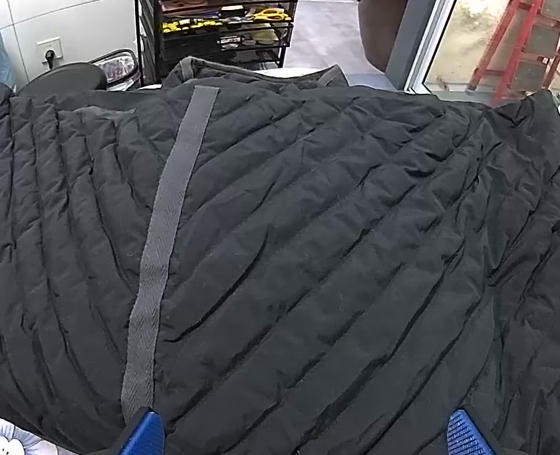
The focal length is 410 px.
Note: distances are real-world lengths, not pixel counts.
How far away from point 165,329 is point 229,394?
0.171ft

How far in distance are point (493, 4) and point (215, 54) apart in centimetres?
146.3

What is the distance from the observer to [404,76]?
1.82 m

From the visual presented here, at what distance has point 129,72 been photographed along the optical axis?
1233mm

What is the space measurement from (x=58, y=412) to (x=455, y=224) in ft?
0.87

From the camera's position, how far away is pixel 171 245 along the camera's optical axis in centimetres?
24.8

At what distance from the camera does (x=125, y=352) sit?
21.2 centimetres

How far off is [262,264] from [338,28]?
234.2 centimetres

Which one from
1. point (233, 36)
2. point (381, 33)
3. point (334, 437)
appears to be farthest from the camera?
point (381, 33)

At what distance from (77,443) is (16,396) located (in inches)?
1.85

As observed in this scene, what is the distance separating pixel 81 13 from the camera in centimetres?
115.7

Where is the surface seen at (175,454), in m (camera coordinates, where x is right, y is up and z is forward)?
(-0.058, -0.118, 0.189)

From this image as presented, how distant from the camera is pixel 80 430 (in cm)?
18.9

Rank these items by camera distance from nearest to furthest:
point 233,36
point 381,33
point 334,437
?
point 334,437
point 233,36
point 381,33

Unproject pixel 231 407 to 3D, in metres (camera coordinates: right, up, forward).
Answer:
(-0.027, -0.093, 0.199)

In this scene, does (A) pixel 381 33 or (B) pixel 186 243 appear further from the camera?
(A) pixel 381 33

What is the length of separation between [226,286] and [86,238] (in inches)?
3.98

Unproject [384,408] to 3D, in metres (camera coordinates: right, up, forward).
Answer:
(0.053, -0.091, 0.190)

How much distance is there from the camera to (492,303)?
0.707 ft

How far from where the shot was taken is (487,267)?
0.746ft

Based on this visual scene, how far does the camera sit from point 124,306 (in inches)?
8.90

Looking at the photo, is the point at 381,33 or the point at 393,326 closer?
the point at 393,326

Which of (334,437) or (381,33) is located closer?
(334,437)
